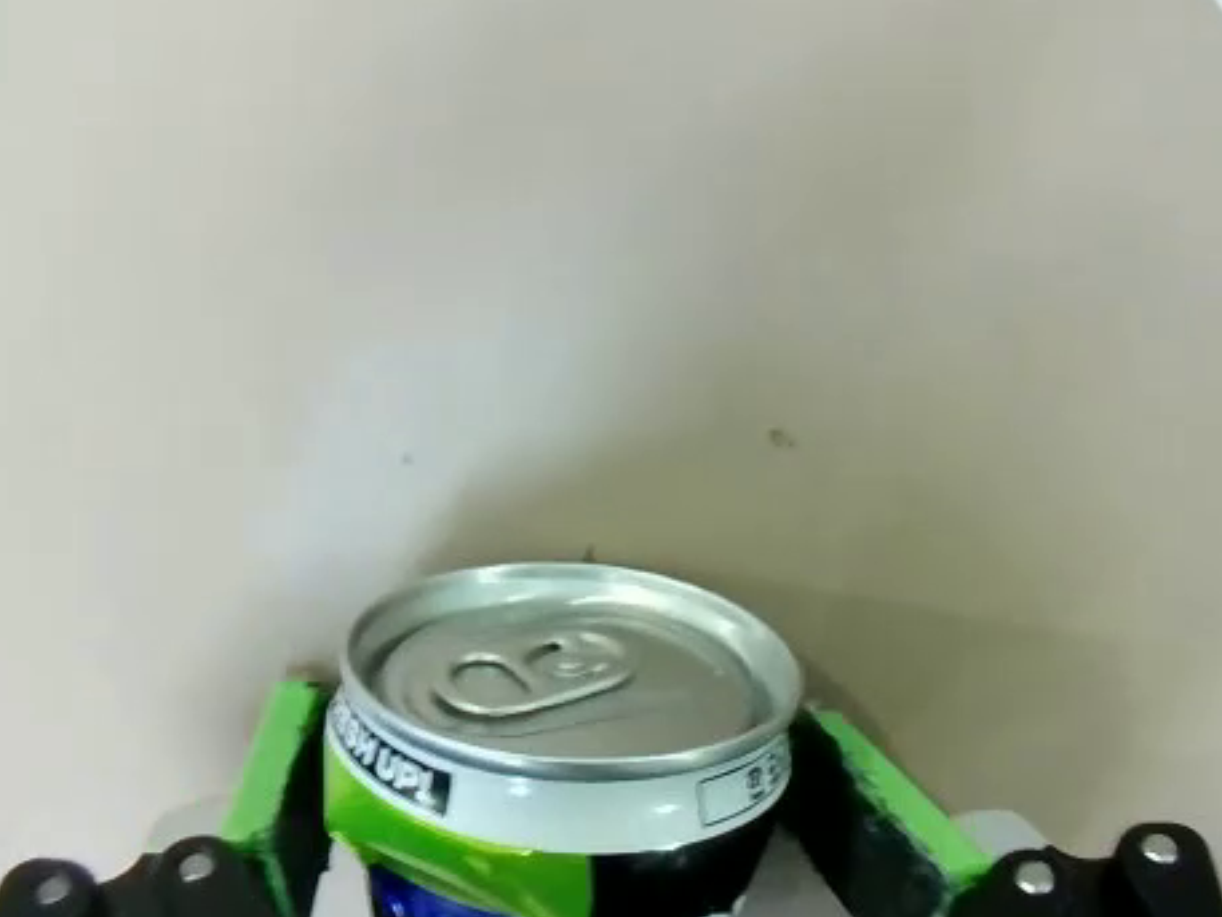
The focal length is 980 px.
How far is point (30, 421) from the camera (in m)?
0.156
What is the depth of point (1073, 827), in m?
0.140
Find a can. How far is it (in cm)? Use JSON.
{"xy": [557, 768], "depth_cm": 9.7}
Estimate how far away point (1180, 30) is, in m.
0.110
